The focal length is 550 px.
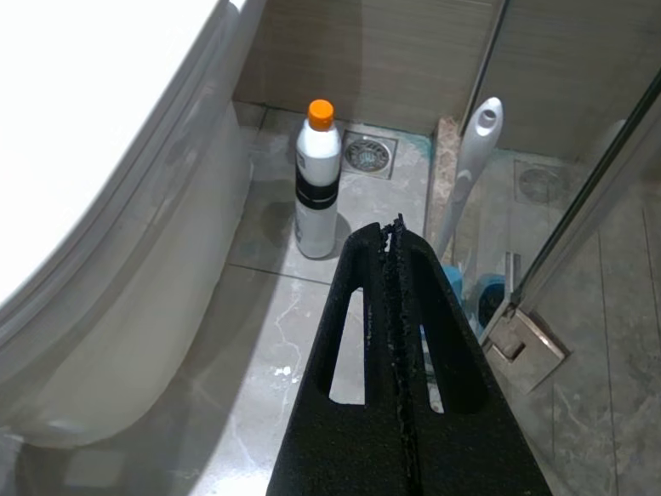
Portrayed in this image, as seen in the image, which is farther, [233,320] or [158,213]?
[233,320]

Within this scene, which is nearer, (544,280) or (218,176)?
(544,280)

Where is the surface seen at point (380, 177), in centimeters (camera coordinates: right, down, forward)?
(8.4, -12.1, 95.0)

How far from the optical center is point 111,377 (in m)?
0.615

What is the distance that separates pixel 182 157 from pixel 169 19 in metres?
0.116

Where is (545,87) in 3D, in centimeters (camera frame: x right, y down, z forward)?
(32.7, -24.5, 84.5)

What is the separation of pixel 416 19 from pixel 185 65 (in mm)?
496

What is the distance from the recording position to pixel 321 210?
2.459 feet

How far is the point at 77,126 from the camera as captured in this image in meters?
0.395

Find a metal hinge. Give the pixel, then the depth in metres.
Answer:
(521, 346), 0.474 metres

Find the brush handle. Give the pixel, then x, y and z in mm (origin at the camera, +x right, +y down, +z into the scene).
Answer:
(470,168), at (118, -67, 466)

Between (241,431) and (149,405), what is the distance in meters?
0.124

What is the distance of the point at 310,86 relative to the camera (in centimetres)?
95.9

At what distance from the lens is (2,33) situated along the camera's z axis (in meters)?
0.453

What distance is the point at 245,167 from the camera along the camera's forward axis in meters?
0.901

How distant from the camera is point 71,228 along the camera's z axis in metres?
0.348

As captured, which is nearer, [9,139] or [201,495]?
[9,139]

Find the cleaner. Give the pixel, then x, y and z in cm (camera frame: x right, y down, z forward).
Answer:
(318, 184), at (-1.7, -8.2, 71.3)

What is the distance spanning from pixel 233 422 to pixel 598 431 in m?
0.473

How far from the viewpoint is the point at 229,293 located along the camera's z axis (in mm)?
802
